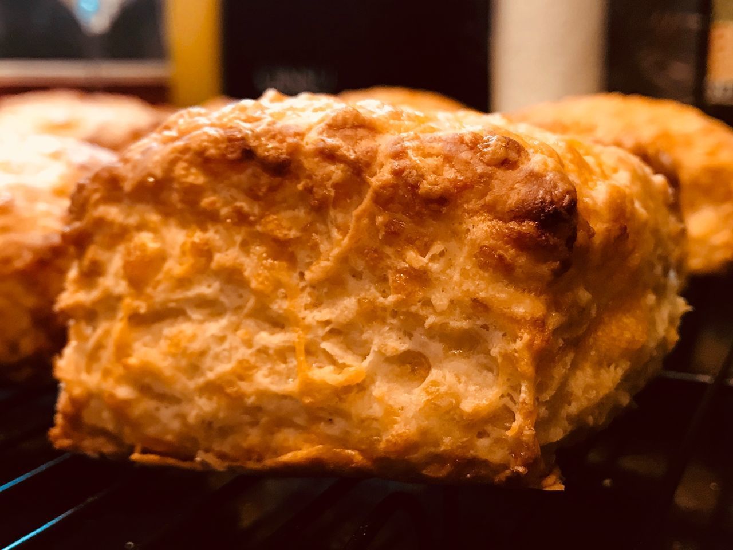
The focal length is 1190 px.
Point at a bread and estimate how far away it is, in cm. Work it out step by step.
Location: (363, 294)
Edges: (59, 307), (675, 277)
Size in the image = √((675 - 59)² + (307 - 277)²) = 617 px
Actual size ≈ 7.5 cm
Distance from the camera = focal length × actual size / size in the image = 1190 × 7.5 / 617 = 14.5 cm
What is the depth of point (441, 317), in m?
0.14
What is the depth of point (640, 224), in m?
0.15
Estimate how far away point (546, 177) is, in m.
0.14
